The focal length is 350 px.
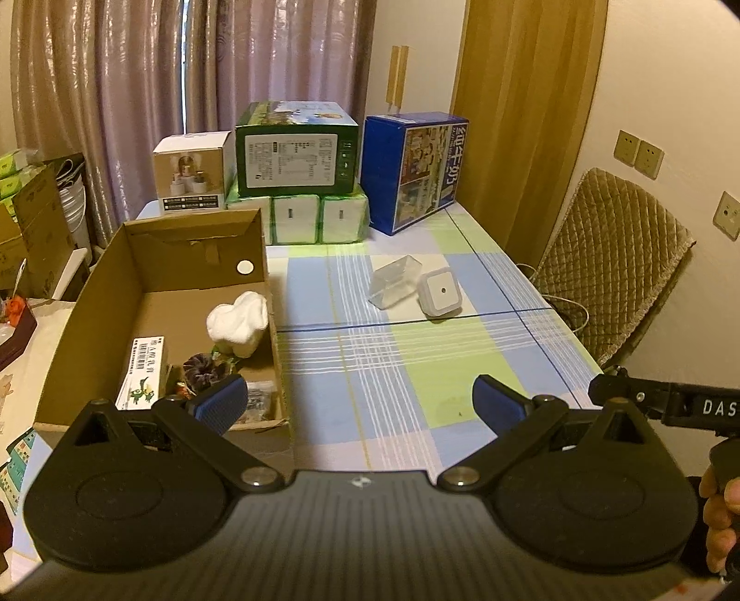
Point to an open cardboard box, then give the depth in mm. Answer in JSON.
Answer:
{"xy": [93, 296], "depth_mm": 306}

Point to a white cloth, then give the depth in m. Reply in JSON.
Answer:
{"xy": [238, 322], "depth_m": 0.374}

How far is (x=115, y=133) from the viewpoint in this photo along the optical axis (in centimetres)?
117.1

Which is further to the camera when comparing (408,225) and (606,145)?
(606,145)

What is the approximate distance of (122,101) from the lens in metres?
1.099

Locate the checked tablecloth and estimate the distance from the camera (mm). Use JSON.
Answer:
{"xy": [416, 370], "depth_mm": 432}

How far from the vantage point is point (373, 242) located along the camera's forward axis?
66.9 centimetres

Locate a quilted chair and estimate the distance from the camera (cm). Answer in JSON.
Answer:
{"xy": [611, 259], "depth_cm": 78.2}

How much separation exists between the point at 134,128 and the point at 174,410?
1.706 meters

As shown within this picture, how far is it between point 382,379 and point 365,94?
1423 mm

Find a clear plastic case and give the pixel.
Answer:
(394,281)

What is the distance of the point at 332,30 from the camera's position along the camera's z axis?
1.198 metres

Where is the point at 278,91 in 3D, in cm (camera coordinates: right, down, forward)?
(-35.7, -87.3, 128.6)

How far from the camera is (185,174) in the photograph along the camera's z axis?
20.90 inches

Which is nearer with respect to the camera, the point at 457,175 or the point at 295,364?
the point at 295,364

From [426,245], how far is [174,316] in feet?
1.573

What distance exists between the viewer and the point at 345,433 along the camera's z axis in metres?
0.350

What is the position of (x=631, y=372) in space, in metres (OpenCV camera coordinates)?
(0.811, 0.238, 0.782)

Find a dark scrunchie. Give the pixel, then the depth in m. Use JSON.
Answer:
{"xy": [204, 372], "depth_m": 0.348}

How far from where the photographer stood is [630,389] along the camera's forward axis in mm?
143

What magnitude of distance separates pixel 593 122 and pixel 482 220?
51.8cm

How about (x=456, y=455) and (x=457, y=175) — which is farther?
(x=457, y=175)

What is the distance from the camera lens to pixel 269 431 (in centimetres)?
21.2
